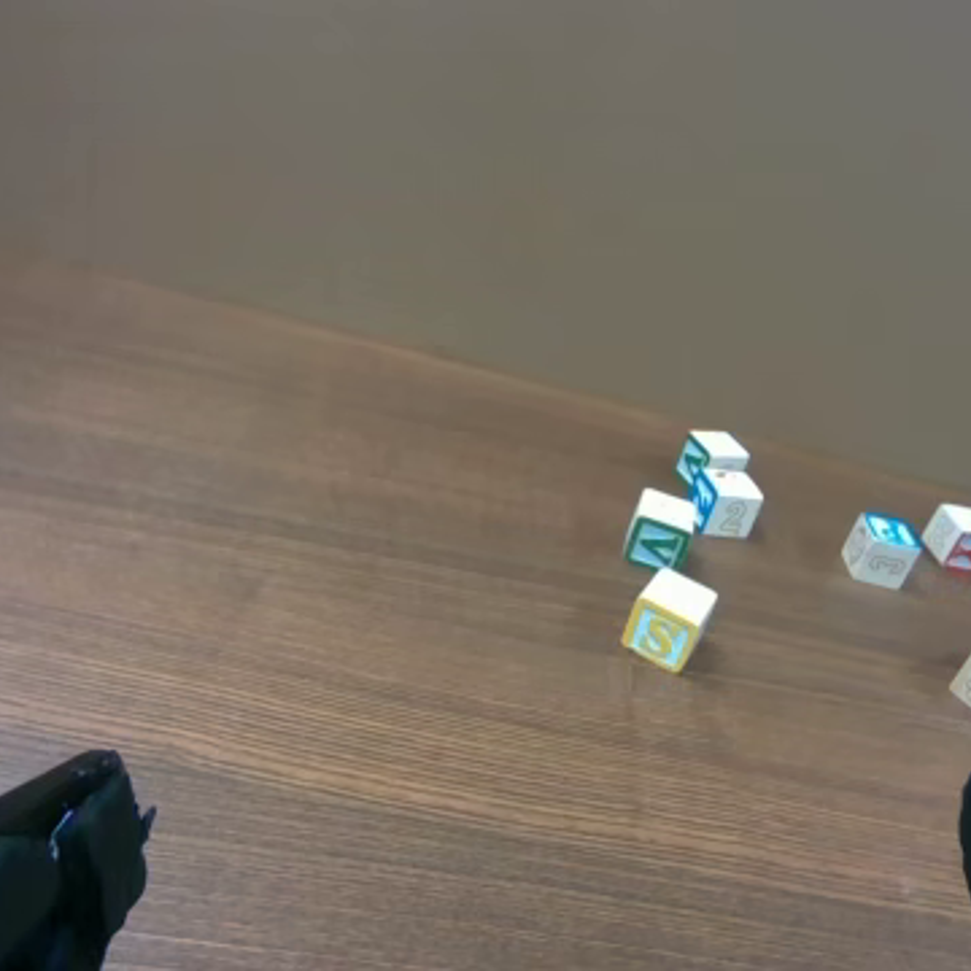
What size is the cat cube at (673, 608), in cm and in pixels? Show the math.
Real span ≈ 4.2 cm
Edges: (648, 660), (689, 578)
Apparent span = √((689 − 648)² + (660 − 578)²) = 92 px
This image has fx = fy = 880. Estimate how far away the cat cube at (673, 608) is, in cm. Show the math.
Distance = focal length × real span ÷ apparent span = 880 × 4.2 ÷ 92 = 40.2 cm
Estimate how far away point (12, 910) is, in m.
0.07
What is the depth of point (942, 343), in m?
0.61
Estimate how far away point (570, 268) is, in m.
0.59
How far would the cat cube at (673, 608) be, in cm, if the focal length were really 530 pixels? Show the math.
Distance = focal length × real span ÷ apparent span = 530 × 4.2 ÷ 92 = 24.2 cm
